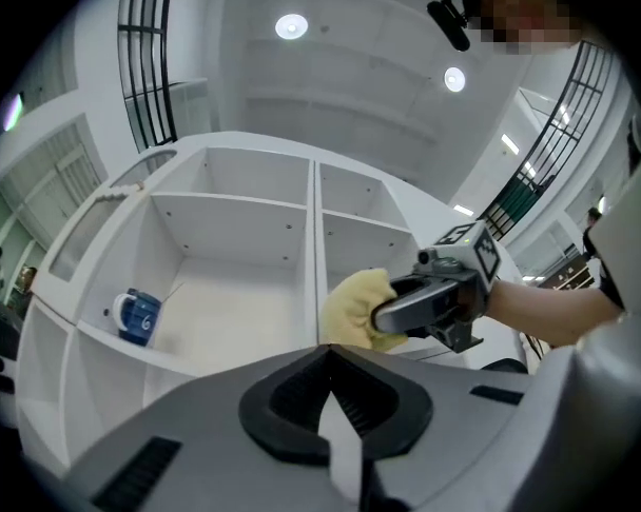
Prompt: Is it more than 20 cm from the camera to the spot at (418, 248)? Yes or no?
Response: yes

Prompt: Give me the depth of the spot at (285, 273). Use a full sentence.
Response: Relative to the camera, the spot at (285, 273) sits at a depth of 49.8 cm.

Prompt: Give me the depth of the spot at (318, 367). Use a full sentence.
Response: The camera is separated from the spot at (318, 367) by 8.9 cm.

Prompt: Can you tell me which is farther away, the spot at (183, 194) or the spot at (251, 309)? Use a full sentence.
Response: From the camera's viewpoint, the farther of the spot at (183, 194) and the spot at (251, 309) is the spot at (251, 309).

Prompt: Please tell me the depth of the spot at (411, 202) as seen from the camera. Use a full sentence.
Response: From where the picture was taken, the spot at (411, 202) is about 106.5 cm away.

